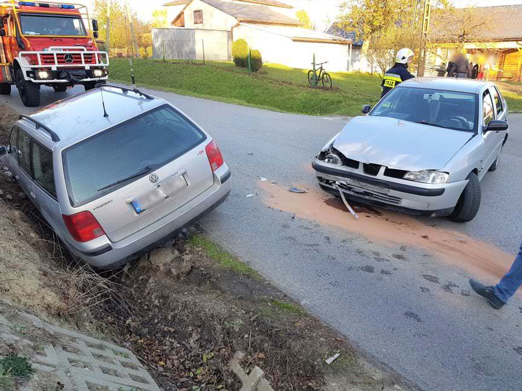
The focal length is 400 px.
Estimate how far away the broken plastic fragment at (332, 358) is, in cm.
293.8
